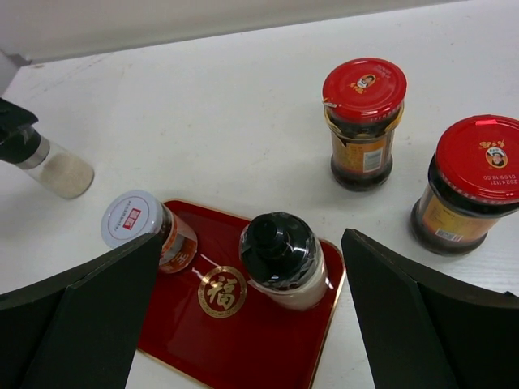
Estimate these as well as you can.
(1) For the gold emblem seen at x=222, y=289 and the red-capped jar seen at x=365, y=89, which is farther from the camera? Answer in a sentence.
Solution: It's the gold emblem.
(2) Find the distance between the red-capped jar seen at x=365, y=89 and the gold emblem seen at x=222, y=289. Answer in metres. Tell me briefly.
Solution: About 0.243 metres apart.
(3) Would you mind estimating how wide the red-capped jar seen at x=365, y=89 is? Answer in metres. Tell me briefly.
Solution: 0.056 metres, roughly.
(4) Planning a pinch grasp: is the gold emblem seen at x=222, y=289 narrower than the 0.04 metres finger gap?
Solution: nope
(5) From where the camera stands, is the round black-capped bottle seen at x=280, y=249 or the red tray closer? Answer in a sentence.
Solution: The round black-capped bottle is closest.
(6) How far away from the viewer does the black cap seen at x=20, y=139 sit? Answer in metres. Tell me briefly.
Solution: 0.371 metres or so.
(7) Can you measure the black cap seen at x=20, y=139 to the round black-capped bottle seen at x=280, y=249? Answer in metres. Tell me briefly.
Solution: Straight line: 0.350 metres.
